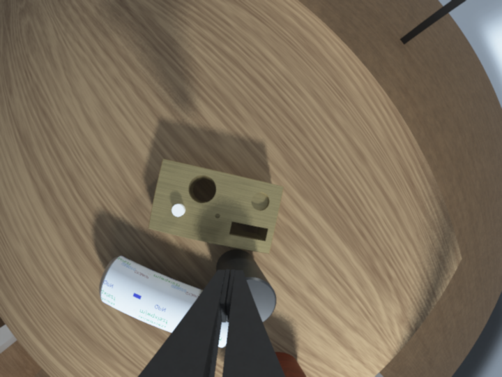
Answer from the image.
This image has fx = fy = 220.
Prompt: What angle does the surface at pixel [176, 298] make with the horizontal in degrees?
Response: 49

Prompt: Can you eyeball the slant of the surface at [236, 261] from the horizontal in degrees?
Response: 90

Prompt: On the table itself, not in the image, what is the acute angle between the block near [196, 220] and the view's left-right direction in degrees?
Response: 12

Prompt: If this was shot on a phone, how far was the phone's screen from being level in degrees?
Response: 10

